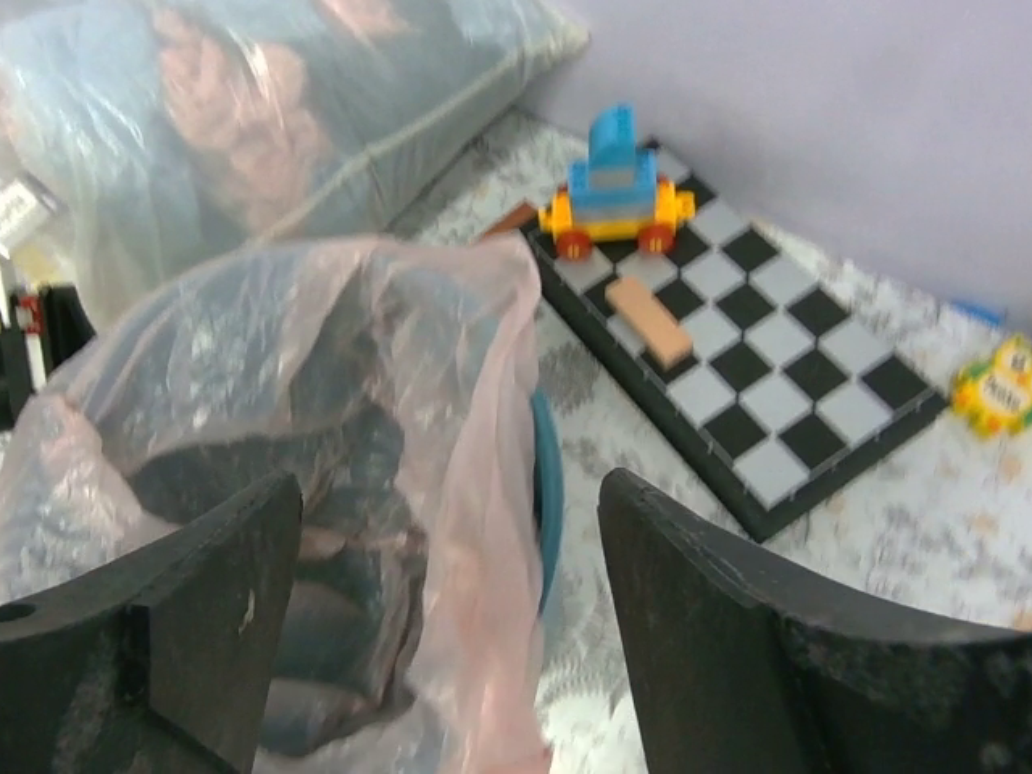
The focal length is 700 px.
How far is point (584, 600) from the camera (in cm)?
49.9
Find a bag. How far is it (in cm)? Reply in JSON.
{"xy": [324, 362], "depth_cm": 35.4}
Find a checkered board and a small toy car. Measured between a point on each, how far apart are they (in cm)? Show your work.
Checkered board: pixel (790, 402), depth ≈ 48.5 cm
Small toy car: pixel (615, 202), depth ≈ 52.4 cm
Offset across the image ≈ 18.9 cm
Depth offset = 52.4 - 48.5 = 3.9 cm
Straight-line distance = √(offset across the image² + depth offset²) = √(18.9² + 3.9²) = 19.3 cm
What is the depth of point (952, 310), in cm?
52.4
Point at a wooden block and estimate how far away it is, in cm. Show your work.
Location: (629, 297)
Edge pixels: (618, 281), (681, 359)
Size in the image = √((681 - 618)² + (359 - 281)²) = 100 px
Actual size ≈ 7.8 cm
Distance from the camera = focal length · actual size / size in the image = 700 · 7.8 / 100 = 54.6 cm
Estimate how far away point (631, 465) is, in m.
0.53
